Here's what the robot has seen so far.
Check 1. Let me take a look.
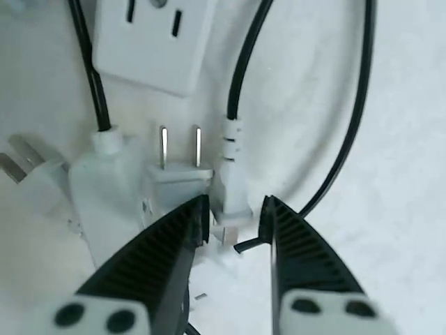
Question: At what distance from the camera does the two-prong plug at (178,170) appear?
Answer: ~11.9 centimetres.

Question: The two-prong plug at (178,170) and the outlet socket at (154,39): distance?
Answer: ~5.0 centimetres.

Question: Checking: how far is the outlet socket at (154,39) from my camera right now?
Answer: ~8.4 centimetres.

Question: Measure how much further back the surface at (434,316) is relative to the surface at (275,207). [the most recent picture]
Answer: ~5.9 centimetres.

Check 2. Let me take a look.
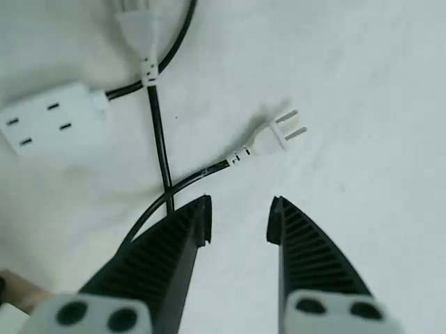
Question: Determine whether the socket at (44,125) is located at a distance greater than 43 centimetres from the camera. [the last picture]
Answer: No.

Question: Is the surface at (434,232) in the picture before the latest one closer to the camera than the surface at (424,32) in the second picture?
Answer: Yes.

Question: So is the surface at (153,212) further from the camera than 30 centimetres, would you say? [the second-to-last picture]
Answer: No.

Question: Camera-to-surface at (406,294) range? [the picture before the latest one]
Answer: ~16.8 centimetres.

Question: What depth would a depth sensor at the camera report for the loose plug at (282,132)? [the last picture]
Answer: ~20.7 centimetres.

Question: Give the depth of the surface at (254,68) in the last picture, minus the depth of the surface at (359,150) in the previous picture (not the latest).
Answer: 7.0 centimetres.

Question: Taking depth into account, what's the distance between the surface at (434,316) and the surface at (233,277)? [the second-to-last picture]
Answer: ~11.8 centimetres.

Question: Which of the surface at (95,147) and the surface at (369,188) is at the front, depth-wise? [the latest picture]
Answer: The surface at (95,147).

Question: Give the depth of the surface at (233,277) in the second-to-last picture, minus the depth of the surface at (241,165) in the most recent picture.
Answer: -4.4 centimetres.

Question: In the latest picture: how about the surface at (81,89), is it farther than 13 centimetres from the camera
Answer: Yes.

